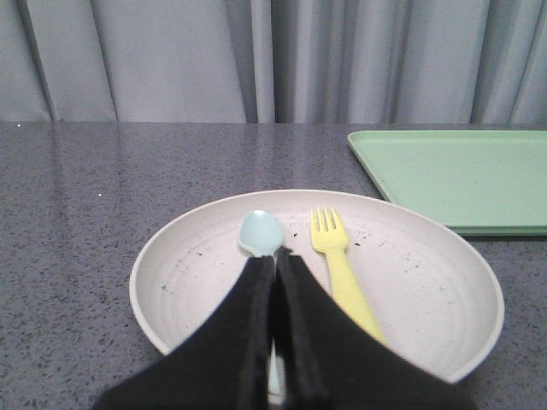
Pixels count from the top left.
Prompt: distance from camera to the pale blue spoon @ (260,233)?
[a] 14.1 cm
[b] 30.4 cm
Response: b

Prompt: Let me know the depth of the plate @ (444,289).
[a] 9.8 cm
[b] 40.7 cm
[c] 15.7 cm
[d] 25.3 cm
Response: d

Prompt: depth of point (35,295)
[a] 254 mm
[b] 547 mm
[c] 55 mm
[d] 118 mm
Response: a

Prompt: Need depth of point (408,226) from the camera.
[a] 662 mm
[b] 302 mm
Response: b

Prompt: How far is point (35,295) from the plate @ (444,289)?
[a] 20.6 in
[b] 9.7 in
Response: b

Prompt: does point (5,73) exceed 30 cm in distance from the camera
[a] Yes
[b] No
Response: a

